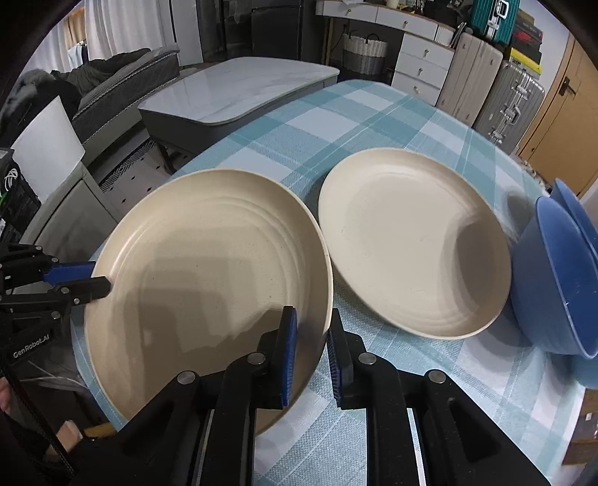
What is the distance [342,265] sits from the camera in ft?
0.593

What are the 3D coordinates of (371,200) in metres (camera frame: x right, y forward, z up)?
(0.062, 0.218, 0.059)

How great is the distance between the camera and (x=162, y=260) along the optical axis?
0.159 metres

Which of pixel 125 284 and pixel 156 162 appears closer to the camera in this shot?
pixel 125 284

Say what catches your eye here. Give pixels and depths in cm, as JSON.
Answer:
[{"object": "checked tabletop", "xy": [392, 123], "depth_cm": 30.7}]

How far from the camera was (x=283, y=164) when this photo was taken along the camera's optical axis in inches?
9.48

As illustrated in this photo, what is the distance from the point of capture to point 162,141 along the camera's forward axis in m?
0.635

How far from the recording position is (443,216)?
0.217 m

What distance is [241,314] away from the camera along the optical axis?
146 millimetres

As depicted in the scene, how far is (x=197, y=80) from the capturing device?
609 mm

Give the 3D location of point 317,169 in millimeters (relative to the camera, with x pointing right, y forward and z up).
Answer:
(9, 240, 99)

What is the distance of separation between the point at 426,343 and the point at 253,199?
181 millimetres

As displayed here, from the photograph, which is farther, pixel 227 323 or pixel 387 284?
pixel 387 284

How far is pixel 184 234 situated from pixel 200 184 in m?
0.043

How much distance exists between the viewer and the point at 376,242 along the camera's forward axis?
7.85 inches

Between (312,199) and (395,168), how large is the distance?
0.348ft

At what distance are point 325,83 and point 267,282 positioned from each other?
0.786 m

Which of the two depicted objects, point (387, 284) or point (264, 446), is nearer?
point (264, 446)
